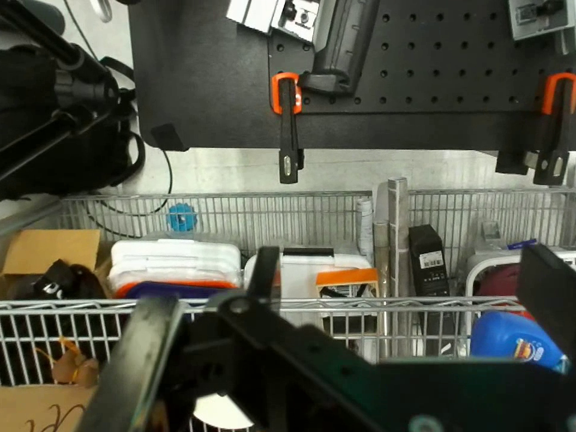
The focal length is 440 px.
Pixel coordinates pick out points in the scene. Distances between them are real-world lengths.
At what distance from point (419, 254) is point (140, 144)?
0.816m

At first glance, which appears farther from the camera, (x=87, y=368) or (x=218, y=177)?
(x=218, y=177)

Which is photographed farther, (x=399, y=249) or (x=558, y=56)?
(x=399, y=249)

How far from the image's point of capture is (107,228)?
1.353m

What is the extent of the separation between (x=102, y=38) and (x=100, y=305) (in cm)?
85.7

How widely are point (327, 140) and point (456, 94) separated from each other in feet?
0.449

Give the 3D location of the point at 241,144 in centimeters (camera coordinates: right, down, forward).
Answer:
(-4.9, -7.7, 47.8)

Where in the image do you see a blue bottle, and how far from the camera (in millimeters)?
(513, 339), 494 millimeters

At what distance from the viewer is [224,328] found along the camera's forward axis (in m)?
0.111

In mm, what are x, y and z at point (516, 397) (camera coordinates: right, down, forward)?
(44, 35, 82)

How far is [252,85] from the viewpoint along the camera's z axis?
458mm

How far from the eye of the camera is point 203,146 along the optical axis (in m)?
0.483

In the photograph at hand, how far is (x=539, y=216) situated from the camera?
1.127 m

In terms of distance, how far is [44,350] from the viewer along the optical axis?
2.111ft

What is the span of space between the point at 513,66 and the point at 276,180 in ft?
2.969

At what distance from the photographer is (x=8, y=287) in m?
1.046

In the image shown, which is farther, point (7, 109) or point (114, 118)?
point (114, 118)

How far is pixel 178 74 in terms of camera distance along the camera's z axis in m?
0.467
